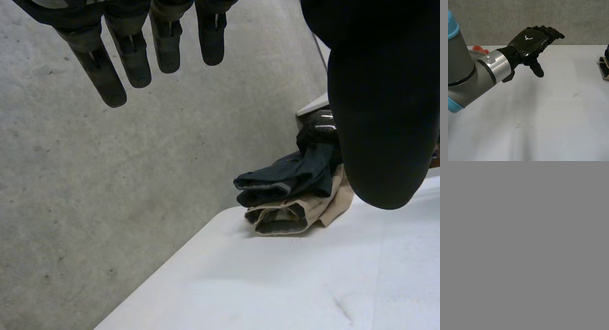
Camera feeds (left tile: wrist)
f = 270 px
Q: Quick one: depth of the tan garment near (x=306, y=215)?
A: 52.5 cm
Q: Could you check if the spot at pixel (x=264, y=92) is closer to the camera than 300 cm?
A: Yes
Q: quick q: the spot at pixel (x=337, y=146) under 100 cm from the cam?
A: Yes
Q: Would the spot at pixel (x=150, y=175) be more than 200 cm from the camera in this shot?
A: No
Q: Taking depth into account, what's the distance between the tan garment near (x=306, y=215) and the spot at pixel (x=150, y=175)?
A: 46.1 cm
